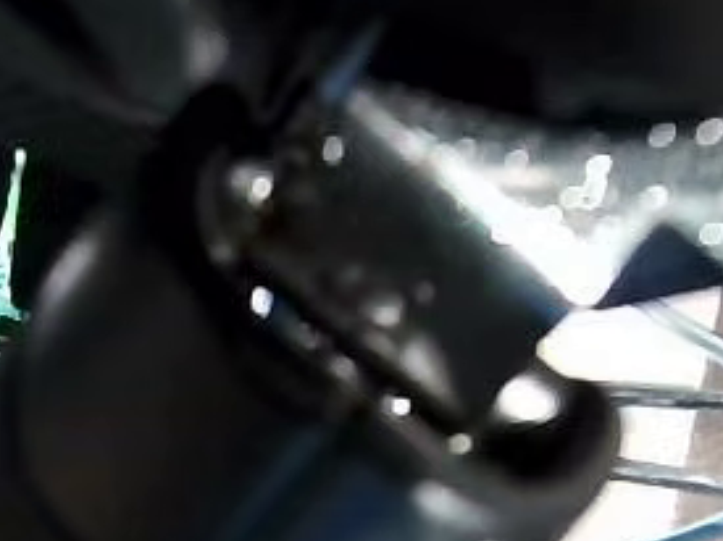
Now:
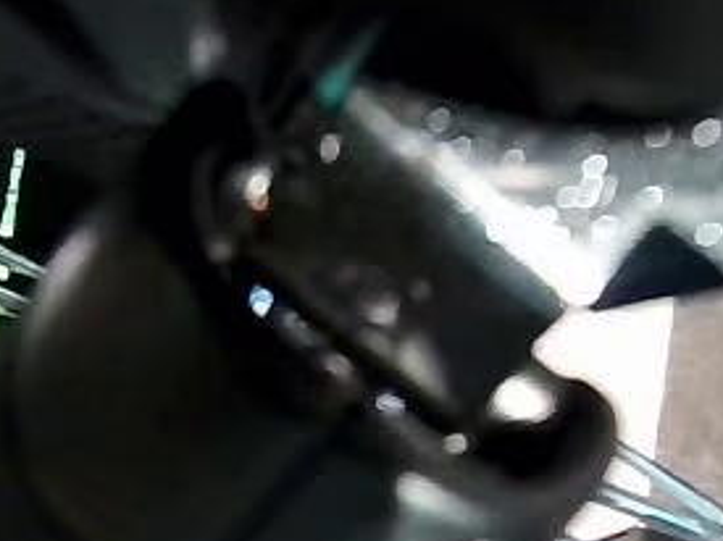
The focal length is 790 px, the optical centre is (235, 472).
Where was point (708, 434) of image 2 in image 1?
out of view
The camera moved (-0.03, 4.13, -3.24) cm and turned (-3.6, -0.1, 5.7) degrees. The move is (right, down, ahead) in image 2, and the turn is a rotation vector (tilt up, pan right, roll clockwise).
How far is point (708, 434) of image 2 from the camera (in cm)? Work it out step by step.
Match in image 1: out of view, so can't triangulate
Depth by eye ≈ 92.5 cm
